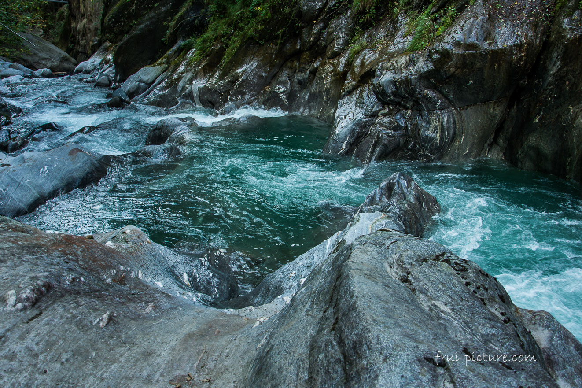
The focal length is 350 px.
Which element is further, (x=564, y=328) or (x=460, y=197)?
(x=460, y=197)

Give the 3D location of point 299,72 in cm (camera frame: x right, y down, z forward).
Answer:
(34, -489, 1397)

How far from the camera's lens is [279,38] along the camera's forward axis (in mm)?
14547

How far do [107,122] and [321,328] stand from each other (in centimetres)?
1263

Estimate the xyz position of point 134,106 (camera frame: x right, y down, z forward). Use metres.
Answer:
(-6.67, -3.73, 14.89)

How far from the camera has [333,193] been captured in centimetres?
729

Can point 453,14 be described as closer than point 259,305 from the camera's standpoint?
No

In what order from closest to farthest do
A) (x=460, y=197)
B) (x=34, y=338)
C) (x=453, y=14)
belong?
(x=34, y=338)
(x=460, y=197)
(x=453, y=14)

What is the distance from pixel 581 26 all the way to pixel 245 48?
11.6 metres

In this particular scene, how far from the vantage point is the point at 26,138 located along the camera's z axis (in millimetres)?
10211

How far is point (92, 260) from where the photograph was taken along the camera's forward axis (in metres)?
2.63

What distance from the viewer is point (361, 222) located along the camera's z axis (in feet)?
12.9

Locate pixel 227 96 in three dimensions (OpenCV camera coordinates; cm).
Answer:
(-270, -415, 1480)

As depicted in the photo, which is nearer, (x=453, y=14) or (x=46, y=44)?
(x=453, y=14)

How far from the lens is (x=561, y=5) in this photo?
24.9 ft

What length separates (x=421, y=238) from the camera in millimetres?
2223

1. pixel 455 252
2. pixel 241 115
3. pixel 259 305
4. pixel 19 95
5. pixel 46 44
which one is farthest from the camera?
pixel 46 44

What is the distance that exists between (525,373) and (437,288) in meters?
0.51

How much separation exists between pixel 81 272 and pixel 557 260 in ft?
19.3

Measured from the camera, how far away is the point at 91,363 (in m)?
1.82

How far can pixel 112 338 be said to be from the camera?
1.99 metres

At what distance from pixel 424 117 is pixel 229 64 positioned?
31.4ft

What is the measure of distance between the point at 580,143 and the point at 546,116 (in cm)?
103
